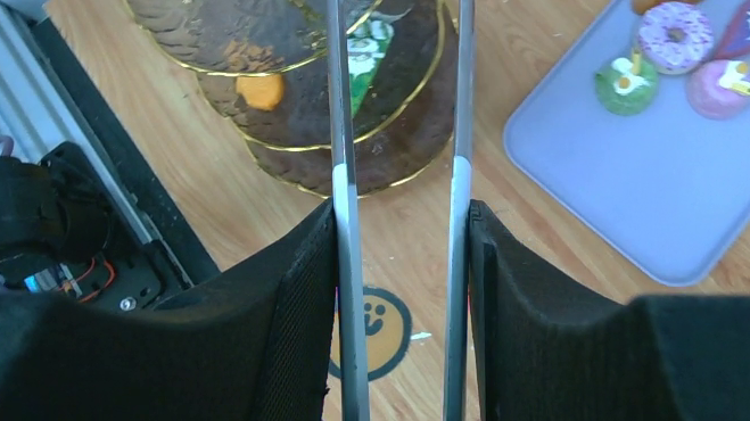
Query: Someone mistakenly called the bigger of these two the smaller one. Which did they call smaller, the lilac tray at pixel (664,175) or the purple donut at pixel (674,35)?
[A] the lilac tray
[B] the purple donut
Result: A
Query: At the same range, which of the lilac tray at pixel (664,175) or the purple donut would return more points to a depth camera?
[A] the lilac tray
[B] the purple donut
Result: A
Query: Sharing only one half of the picture, right or left, which half would mostly leave out the purple donut?
[A] left
[B] right
Result: A
